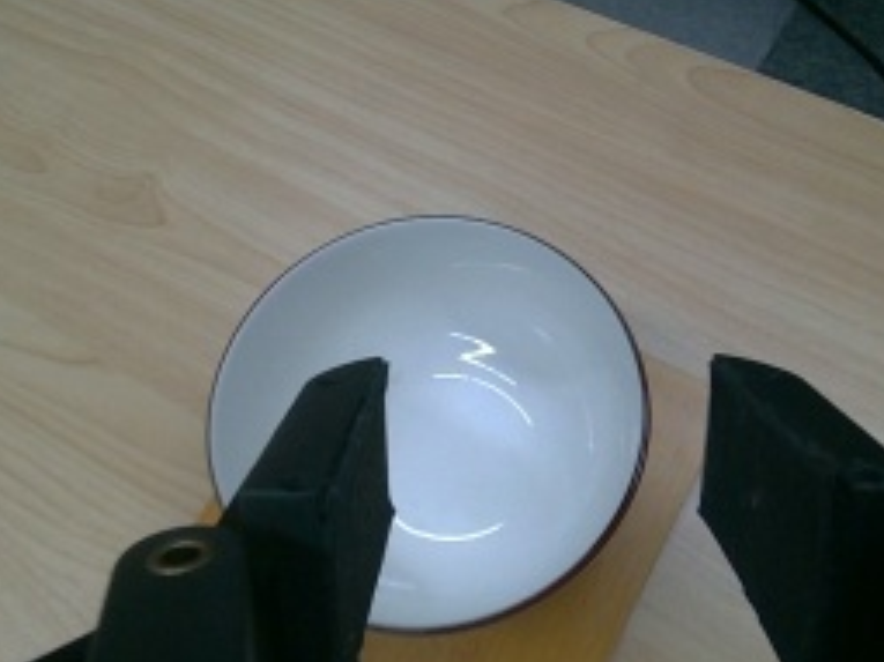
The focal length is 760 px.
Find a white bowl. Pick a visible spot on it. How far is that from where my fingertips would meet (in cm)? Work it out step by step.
Where the fingertips would meet: pixel (547, 407), depth: about 11.2 cm
White bowl: pixel (442, 292), depth: about 22.6 cm
Ahead = object depth - fingertip depth = 22.6 - 11.2 = 11.4 cm
Right of the fingertips: about -2.2 cm
Down from the fingertips: about -2.8 cm
Total distance = sqrt(ahead^2 + right^2 + down^2) = sqrt(11.4^2 + (-2.2)^2 + (-2.8)^2) = 11.9 cm
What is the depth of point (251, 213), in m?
0.31
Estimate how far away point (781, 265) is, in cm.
28.6
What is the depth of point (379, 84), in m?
0.34
